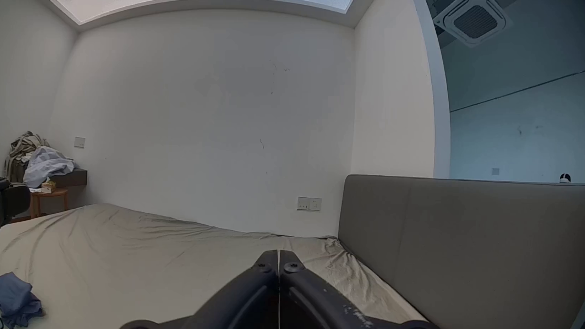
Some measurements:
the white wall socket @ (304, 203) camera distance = 145 cm
